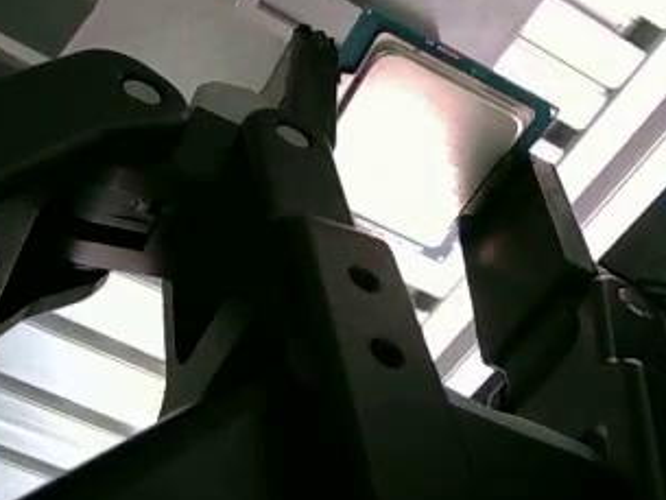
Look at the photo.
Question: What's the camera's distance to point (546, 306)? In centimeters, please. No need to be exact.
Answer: 13 cm

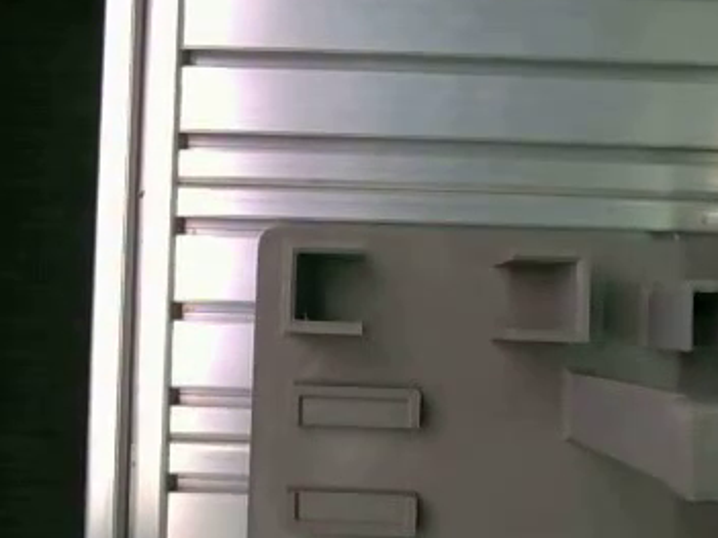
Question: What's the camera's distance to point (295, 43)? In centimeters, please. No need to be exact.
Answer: 39 cm

